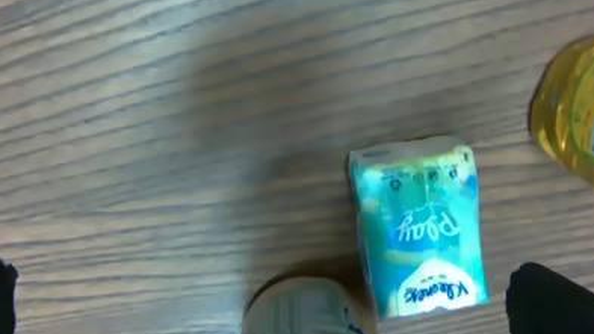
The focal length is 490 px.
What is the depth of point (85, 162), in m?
0.232
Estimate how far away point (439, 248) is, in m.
0.209
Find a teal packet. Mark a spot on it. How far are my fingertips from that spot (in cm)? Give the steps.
Where the fingertips would meet: pixel (272, 286), depth ~ 9.5 cm
Teal packet: pixel (414, 176), depth ~ 20.2 cm
Ahead = object depth - fingertip depth = 20.2 - 9.5 = 10.7 cm
Right of the fingertips ~ 5.8 cm
Down from the fingertips ~ -0.6 cm
Straight-line distance = sqrt(ahead**2 + right**2 + down**2) = sqrt(10.7**2 + 5.8**2 + (-0.6)**2) = 12.2 cm
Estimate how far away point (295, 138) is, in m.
0.229
